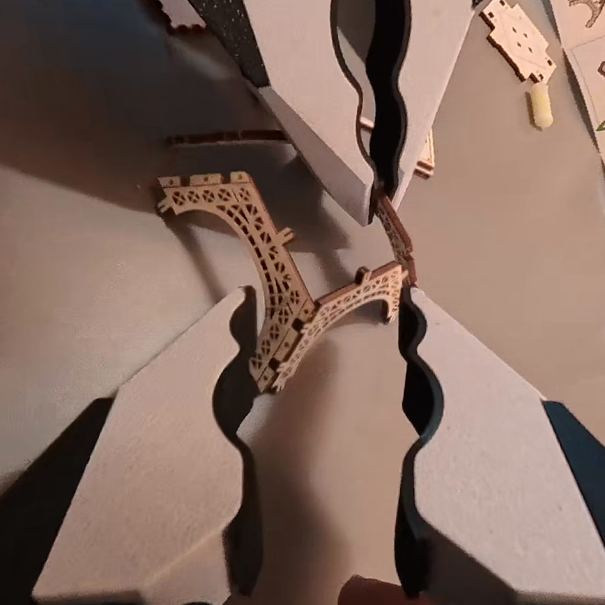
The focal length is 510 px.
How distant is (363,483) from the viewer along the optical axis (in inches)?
6.18

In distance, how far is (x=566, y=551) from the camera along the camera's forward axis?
63mm

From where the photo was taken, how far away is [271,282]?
0.468ft

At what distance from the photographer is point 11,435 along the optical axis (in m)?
0.119

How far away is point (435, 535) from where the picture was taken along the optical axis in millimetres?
66

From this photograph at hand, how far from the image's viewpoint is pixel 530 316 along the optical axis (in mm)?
230

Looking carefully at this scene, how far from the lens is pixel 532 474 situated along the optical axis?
74 millimetres

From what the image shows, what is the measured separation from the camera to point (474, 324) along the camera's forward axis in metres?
0.209

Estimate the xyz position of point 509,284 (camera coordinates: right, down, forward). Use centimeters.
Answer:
(9.5, -0.6, 23.0)

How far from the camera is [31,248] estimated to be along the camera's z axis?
13.7cm
